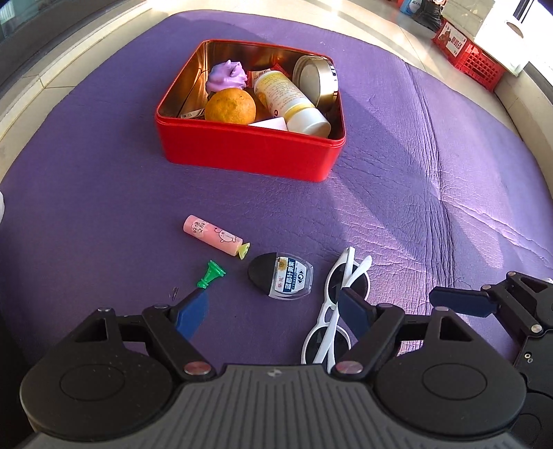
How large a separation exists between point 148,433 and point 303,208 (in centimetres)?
23.8

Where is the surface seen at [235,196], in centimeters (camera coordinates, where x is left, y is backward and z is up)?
(3.7, -25.2, 3.4)

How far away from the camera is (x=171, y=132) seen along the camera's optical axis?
217 millimetres

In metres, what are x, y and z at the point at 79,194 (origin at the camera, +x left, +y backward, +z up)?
(0.215, -0.226, 0.040)

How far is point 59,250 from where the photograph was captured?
198 millimetres

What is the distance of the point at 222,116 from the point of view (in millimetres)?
232

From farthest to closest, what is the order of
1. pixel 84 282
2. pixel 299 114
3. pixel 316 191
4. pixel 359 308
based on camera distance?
1. pixel 316 191
2. pixel 299 114
3. pixel 84 282
4. pixel 359 308

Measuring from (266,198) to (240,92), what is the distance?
113 millimetres

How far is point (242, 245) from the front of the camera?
220 millimetres

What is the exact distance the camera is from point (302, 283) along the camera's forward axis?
0.207 m

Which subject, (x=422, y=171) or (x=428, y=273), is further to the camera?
(x=422, y=171)

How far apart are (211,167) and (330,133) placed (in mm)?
134

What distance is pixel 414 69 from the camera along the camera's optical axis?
1.599ft

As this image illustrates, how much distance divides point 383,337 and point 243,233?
0.178 metres

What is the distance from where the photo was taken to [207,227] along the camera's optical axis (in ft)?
0.709

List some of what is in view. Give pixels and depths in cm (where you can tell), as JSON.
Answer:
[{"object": "round gold tin", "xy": [315, 81], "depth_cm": 25.3}, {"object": "purple toy", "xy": [226, 76], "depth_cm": 25.6}, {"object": "purple mat", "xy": [397, 193], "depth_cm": 28.8}, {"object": "red tin", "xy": [249, 152], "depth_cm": 23.8}, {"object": "white bottle", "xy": [290, 100], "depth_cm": 25.1}, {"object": "small black-and-clear case", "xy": [280, 278]}]

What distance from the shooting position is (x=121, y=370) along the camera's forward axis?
0.052m

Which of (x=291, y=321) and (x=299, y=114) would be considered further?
(x=299, y=114)
